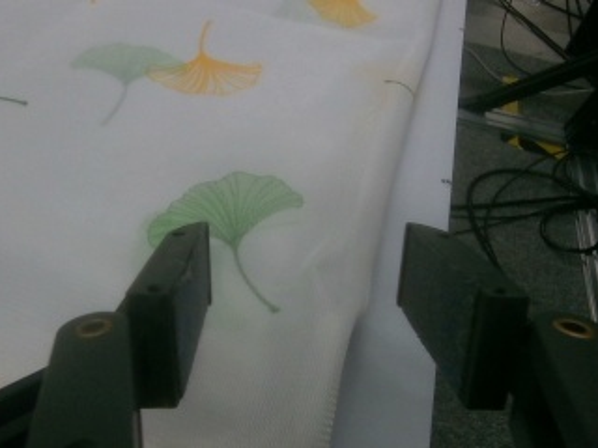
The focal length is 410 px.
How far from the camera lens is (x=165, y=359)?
0.069 m

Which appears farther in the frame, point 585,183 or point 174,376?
point 585,183

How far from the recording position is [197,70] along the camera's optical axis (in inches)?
7.81

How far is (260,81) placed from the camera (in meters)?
0.198

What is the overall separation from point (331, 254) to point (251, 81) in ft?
0.338

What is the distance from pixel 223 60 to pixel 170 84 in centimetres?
3.1

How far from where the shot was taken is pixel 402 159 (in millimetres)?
179

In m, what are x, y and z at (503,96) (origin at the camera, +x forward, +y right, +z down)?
(0.844, 0.409, -0.257)

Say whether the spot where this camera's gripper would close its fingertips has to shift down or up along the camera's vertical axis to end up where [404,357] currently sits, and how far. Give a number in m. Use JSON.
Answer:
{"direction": "down", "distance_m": 0.037}

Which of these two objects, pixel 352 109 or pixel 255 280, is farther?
pixel 352 109

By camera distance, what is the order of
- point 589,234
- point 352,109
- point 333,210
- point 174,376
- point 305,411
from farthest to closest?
point 589,234, point 352,109, point 333,210, point 305,411, point 174,376

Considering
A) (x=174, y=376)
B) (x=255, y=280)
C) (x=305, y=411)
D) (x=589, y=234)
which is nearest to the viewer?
(x=174, y=376)

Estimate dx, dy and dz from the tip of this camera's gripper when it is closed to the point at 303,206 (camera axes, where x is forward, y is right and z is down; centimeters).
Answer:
(4.6, 0.1, -1.3)

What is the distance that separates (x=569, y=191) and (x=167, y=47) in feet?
2.984

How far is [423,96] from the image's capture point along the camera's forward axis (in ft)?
0.662

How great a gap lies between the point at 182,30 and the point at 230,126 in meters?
0.075

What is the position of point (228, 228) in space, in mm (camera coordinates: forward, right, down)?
(147, -26, 2)

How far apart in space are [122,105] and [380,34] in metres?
0.141

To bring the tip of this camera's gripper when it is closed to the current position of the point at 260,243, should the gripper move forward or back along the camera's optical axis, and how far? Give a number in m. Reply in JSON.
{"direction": "forward", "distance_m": 0.030}

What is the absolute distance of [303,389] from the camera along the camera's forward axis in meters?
0.103

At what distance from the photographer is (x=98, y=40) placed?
0.668 ft

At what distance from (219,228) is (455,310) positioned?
0.300 feet

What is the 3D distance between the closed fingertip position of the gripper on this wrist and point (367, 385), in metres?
0.051

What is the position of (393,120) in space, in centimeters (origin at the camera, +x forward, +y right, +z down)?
(18.9, 4.3, -4.7)

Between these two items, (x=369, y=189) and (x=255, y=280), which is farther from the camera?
(x=369, y=189)

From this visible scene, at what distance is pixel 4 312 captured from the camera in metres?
0.127

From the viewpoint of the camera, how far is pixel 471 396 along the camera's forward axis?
2.91 inches
